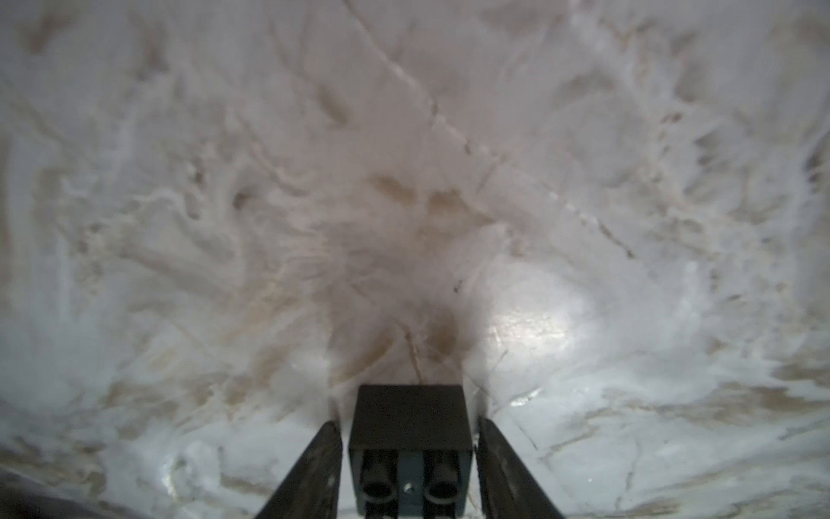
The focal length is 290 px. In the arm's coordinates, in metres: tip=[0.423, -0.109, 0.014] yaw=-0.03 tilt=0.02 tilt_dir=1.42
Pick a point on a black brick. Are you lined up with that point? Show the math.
Black brick: at (411, 418)
Going straight down, the gripper lands at: (410, 435)
Error right in the image ≈ 0.000 m
Error up in the image ≈ 0.018 m
Image right, in the arm's axes = (cos(yaw), sin(yaw)) = (cos(-0.03), sin(-0.03)) = (1.000, -0.030)
Image up, in the arm's axes = (-sin(yaw), cos(yaw)) = (0.030, 1.000)
Move = error right × image right + error up × image up = 0.000 × (1.000, -0.030) + 0.018 × (0.030, 1.000) = (0.001, 0.018) m
Target = tip + move = (0.423, -0.109) + (0.001, 0.018) = (0.424, -0.091) m
Distance to move = √(0.001² + 0.018²) = 0.018 m
Lined up (within 0.02 m)? 0.018 < 0.02, so yes
